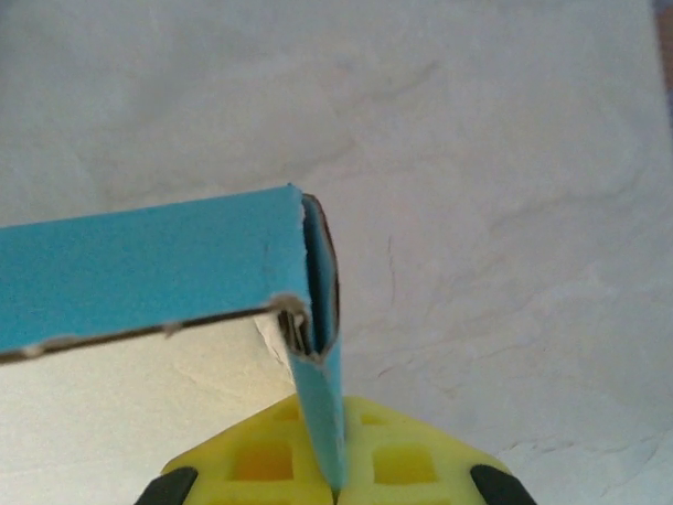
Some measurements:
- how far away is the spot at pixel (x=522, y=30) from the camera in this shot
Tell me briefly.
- 352 mm.
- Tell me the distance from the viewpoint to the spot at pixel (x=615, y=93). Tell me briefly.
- Roughly 381 mm.
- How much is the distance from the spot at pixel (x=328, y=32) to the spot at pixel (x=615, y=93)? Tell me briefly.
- Around 264 mm, point to point.
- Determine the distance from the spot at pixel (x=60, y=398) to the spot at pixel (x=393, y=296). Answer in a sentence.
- It's about 196 mm.
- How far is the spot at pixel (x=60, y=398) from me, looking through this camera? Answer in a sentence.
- Its depth is about 213 mm.
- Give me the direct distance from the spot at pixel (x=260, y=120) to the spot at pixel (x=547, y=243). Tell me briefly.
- Around 231 mm, point to point.
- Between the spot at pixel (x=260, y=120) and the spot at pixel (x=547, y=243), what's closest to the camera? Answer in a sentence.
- I'd say the spot at pixel (x=260, y=120).
